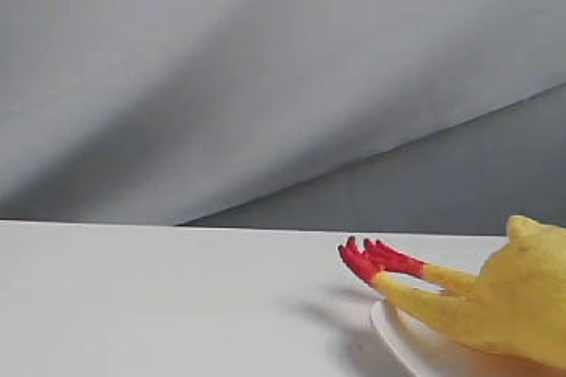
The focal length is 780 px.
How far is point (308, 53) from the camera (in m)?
0.796
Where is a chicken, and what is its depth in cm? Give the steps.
Position in the image: (554, 301)
Endpoints: (511, 355), (552, 226)
Size in pixels = √((552 - 511)² + (355 - 226)²) = 135 px
Real size ≈ 8.0 cm
Depth = focal length × real size / size in pixels = 780 × 8.0 / 135 = 46.2 cm
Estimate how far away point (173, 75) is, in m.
0.802
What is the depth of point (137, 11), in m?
0.768
